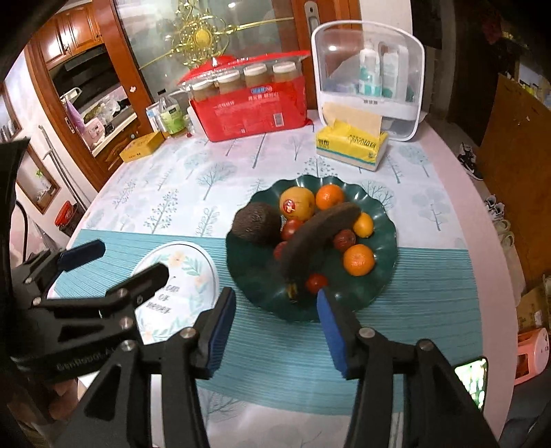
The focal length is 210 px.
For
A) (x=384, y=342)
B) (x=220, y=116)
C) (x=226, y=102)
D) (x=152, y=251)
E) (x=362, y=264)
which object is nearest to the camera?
(x=384, y=342)

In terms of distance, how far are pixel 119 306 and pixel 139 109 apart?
916 millimetres

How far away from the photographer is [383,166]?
372 mm

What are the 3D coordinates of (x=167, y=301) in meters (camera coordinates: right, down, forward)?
(-0.168, 0.098, 0.283)

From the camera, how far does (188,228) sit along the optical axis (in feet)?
1.183

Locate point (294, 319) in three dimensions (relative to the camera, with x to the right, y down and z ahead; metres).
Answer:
(0.020, 0.090, 0.219)

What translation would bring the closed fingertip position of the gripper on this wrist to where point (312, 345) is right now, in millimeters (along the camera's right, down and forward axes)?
(41, 90, 91)

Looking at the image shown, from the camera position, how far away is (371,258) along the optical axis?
23.3 cm

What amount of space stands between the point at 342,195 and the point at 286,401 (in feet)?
0.930

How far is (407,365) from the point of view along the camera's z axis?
0.060m

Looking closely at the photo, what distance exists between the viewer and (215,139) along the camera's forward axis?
527 mm

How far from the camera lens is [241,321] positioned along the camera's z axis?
252mm

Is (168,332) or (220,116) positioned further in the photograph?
(220,116)

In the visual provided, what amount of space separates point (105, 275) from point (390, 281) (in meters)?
0.523

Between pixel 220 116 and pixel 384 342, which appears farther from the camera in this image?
pixel 220 116

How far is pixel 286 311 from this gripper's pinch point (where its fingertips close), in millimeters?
112

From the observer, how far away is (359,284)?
24.0cm

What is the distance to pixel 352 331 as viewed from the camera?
0.257ft

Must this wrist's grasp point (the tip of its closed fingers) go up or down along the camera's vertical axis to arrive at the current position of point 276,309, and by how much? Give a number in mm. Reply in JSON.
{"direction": "down", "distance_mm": 46}

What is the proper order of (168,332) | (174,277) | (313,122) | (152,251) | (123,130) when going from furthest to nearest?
(123,130) > (313,122) > (152,251) > (174,277) > (168,332)

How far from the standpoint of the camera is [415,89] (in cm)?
29.7

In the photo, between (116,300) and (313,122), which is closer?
(116,300)

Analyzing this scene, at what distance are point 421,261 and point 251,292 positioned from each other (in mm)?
241

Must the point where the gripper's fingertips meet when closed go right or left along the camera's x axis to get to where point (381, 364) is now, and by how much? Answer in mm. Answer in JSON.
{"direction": "right", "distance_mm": 36}

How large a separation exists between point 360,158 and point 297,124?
0.734ft

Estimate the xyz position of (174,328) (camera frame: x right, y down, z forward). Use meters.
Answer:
(-0.146, 0.130, 0.256)

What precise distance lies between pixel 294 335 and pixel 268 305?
0.049 metres
